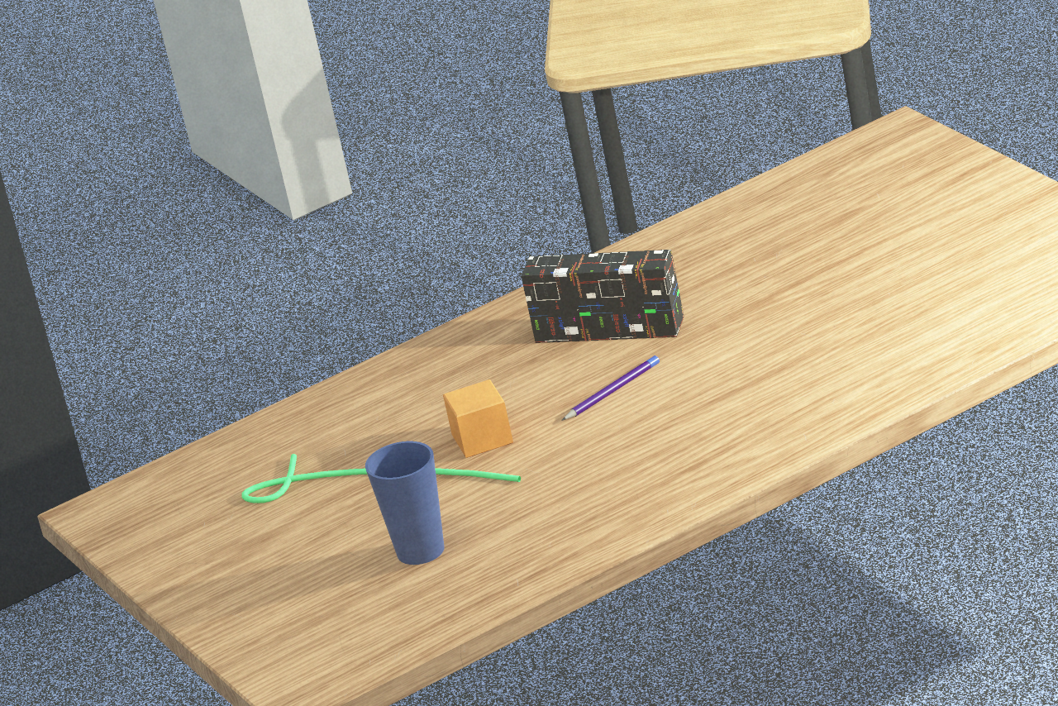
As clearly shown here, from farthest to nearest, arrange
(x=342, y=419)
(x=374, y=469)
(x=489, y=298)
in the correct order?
(x=489, y=298), (x=342, y=419), (x=374, y=469)

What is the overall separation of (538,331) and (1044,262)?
1.826 feet

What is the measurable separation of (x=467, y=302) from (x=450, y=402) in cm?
160.0

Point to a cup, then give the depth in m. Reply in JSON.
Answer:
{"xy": [408, 499], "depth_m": 4.018}

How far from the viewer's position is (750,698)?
4849 mm

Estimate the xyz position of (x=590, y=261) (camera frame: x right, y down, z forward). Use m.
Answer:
(0.067, -0.099, 4.362)

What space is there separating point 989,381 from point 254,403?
1732 mm

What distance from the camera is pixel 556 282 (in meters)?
4.359

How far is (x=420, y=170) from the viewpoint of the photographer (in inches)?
244.37

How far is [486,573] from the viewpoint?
13.219 ft

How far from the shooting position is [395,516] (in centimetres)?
403.3

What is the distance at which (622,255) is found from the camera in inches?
171.72

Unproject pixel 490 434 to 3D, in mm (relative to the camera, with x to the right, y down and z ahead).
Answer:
(-41, 86, 4221)

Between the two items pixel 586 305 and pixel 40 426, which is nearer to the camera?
pixel 586 305

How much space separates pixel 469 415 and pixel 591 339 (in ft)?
0.790

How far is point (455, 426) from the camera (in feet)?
13.859

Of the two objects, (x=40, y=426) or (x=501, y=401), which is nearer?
(x=501, y=401)

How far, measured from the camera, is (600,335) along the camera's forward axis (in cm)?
438.3
